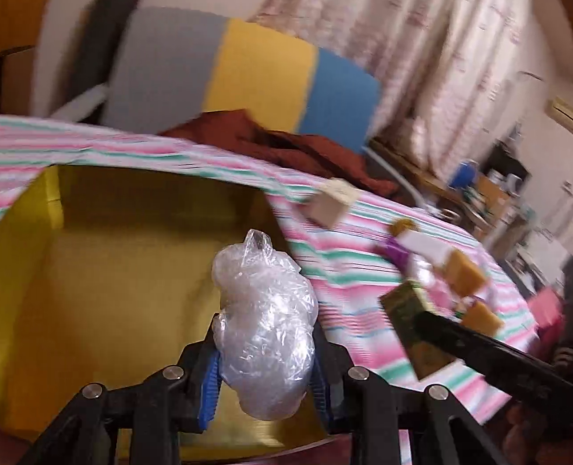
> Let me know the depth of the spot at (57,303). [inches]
about 6.3 in
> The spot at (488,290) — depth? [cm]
about 51.2 cm
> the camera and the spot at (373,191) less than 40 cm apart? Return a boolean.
false
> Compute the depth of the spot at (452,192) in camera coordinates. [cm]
about 139.9 cm
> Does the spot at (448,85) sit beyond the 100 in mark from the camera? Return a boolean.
false
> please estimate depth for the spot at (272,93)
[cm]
about 94.8 cm
